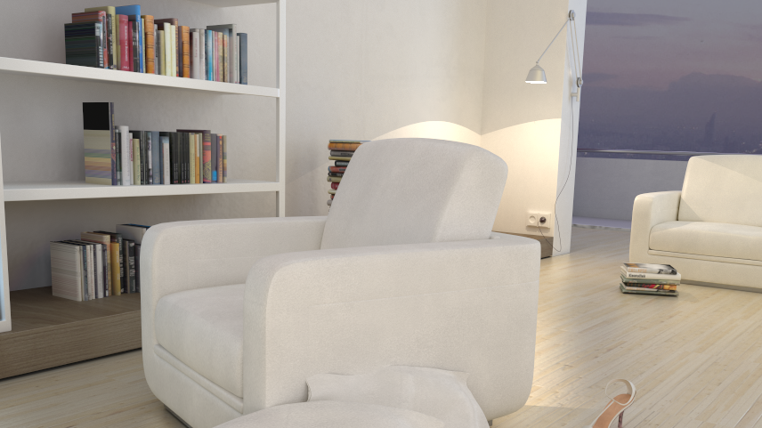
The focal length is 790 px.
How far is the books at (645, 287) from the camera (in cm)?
486.6
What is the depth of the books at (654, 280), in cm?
485.7
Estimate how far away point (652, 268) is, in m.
4.833
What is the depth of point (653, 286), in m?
4.843
